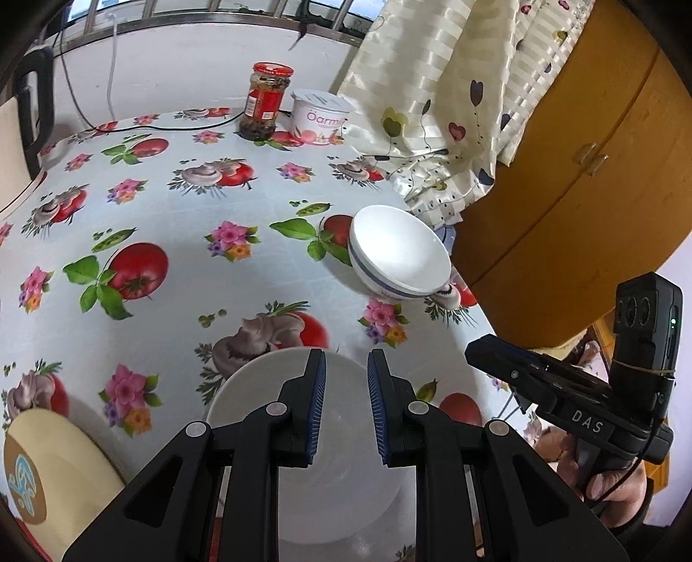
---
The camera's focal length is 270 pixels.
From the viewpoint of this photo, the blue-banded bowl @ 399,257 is 12.0 inches away.
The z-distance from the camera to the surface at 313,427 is 3.0 inches.
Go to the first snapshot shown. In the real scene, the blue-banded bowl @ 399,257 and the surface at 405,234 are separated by 1.1 inches, point to point.
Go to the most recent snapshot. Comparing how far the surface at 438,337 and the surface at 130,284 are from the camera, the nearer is the surface at 130,284.
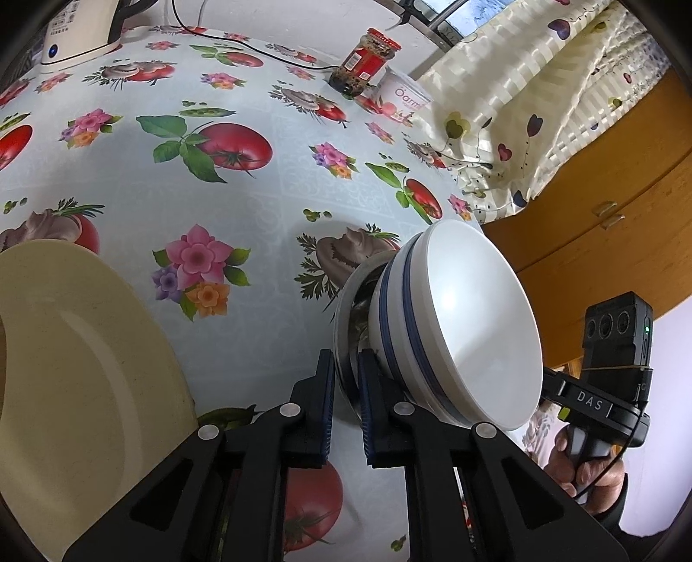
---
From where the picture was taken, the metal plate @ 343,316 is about 5.0 inches away.
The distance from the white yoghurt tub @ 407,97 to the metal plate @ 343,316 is 18.3 inches.
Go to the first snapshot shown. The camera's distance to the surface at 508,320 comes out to 35.4 inches.
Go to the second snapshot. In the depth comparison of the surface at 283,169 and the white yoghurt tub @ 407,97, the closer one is the surface at 283,169.
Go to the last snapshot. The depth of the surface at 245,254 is 6.1 inches.
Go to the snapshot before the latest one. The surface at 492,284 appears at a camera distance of 36.6 inches.
